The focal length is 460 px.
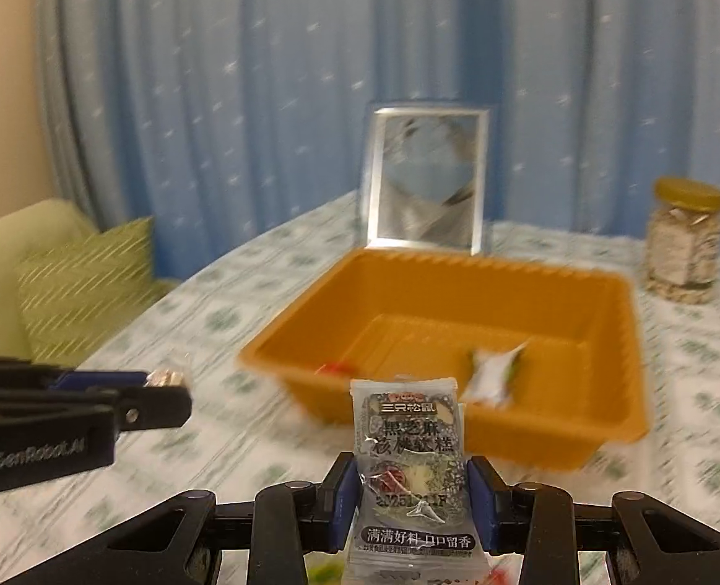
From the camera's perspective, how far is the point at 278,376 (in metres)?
0.300

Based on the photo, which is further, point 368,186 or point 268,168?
point 268,168

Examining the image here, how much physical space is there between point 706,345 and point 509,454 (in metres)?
0.278

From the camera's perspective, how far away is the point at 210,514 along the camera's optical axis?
3.15 inches

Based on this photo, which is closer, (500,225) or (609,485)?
(609,485)

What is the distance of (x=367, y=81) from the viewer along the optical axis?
815 millimetres

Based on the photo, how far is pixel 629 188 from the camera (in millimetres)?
711

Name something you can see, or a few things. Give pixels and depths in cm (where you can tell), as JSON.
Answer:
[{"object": "grey sesame-cake packet", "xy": [410, 465], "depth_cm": 13.0}, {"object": "tray", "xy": [605, 415]}]

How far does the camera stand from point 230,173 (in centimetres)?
101.9

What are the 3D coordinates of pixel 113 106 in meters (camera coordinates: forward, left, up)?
(1.133, 0.720, 0.555)

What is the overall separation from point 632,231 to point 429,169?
0.423 meters

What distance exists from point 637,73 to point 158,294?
1.091 m

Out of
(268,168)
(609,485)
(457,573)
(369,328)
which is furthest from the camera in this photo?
(268,168)

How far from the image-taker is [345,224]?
0.774 meters

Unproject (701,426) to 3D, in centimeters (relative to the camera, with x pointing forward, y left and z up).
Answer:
(27.7, -26.5, -9.7)

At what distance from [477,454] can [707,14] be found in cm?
78.0

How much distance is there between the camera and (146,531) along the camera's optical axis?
7.2 centimetres

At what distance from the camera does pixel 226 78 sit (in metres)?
0.918
